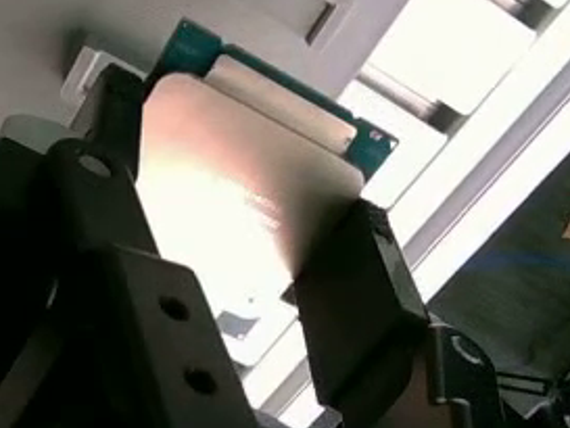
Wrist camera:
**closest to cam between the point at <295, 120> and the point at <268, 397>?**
point at <295, 120>

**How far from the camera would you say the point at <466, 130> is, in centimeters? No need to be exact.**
27

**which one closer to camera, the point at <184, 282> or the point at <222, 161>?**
point at <184, 282>

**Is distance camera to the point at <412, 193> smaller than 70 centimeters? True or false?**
True

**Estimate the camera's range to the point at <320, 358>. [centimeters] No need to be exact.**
15

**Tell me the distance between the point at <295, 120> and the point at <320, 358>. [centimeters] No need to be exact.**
4

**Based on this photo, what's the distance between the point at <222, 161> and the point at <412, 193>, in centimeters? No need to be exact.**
14

